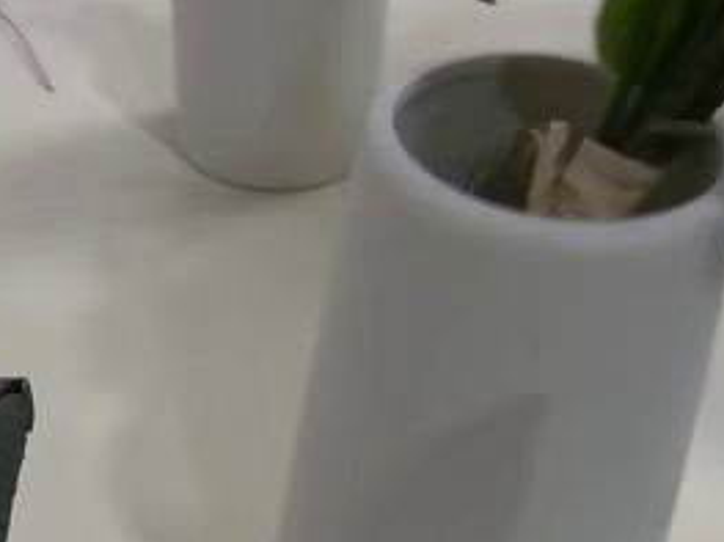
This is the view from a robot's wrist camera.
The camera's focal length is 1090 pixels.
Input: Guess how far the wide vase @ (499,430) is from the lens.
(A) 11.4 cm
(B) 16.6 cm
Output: B
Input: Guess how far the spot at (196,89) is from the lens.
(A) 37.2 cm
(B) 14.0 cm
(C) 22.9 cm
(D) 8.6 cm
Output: A
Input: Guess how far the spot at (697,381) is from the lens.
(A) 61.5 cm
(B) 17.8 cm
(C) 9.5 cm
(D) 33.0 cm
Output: B
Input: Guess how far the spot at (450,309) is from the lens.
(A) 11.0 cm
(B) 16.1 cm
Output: B
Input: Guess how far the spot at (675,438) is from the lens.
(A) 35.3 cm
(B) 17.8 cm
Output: B
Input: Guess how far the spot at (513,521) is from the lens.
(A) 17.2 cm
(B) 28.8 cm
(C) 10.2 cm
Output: A
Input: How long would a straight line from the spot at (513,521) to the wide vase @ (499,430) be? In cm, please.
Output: 1.7 cm
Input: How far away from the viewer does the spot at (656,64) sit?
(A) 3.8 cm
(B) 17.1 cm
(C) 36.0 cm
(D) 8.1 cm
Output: B
